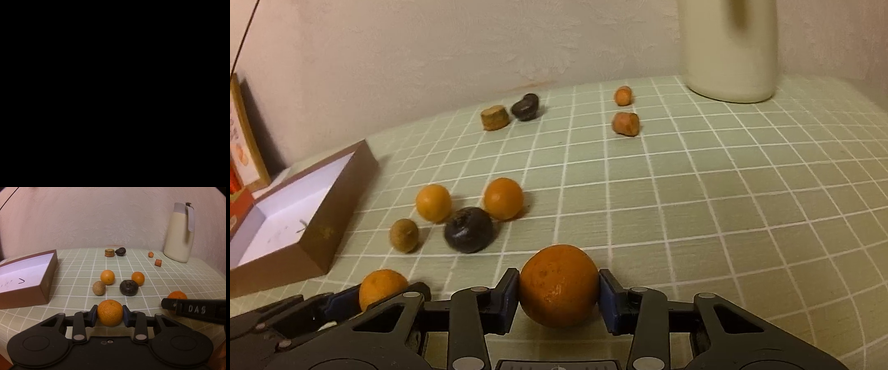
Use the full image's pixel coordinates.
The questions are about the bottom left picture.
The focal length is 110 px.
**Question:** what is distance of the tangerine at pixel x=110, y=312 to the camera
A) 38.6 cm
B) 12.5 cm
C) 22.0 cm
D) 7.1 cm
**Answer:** B) 12.5 cm

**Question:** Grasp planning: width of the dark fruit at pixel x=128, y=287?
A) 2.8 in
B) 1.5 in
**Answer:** B) 1.5 in

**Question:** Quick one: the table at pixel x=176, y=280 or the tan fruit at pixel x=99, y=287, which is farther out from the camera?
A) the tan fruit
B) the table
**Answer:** B) the table

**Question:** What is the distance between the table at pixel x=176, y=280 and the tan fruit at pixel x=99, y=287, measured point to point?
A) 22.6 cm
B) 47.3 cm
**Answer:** A) 22.6 cm

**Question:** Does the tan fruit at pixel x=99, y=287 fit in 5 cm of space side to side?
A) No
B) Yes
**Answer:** B) Yes

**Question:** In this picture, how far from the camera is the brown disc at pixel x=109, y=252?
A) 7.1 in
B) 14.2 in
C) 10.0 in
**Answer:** B) 14.2 in

